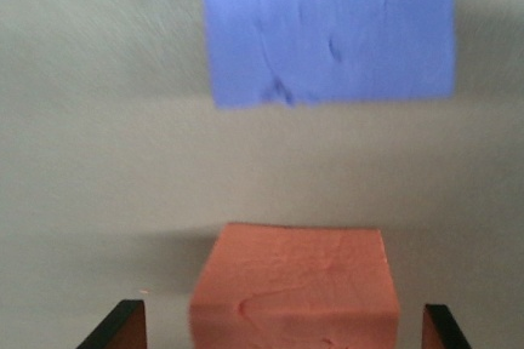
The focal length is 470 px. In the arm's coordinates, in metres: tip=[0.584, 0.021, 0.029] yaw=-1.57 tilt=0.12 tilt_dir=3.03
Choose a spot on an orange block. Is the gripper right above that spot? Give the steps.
Orange block: at (295, 310)
Spot straight below the gripper: (284, 330)
Gap right in the image ≈ 0.006 m
Gap up in the image ≈ 0.021 m
Image right, in the arm's axes = (cos(yaw), sin(yaw)) = (cos(-1.57), sin(-1.57)) = (0.001, -1.000)
Image up, in the arm's axes = (-sin(yaw), cos(yaw)) = (1.000, 0.001)
Move = gap right × image right + gap up × image up = 0.006 × (0.001, -1.000) + 0.021 × (1.000, 0.001) = (0.021, -0.006) m
New position = tip + move = (0.584, 0.021) + (0.021, -0.006) = (0.605, 0.015) m
Distance to move = √(0.021² + (-0.006)²) = 0.022 m
Lined up (within 0.02 m)? 0.022 ≥ 0.02, so no
